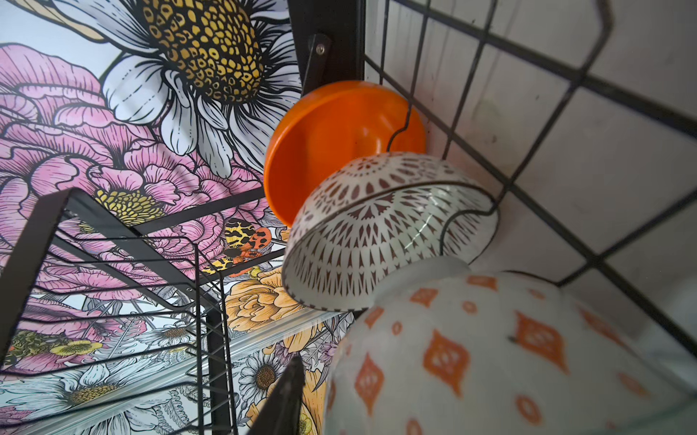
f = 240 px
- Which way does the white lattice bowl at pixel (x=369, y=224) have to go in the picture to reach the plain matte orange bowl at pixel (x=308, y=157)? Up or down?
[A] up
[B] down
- [A] up
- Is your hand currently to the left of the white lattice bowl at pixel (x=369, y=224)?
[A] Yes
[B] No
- [A] Yes
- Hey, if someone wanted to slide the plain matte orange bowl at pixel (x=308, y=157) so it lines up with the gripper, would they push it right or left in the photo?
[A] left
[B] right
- [B] right
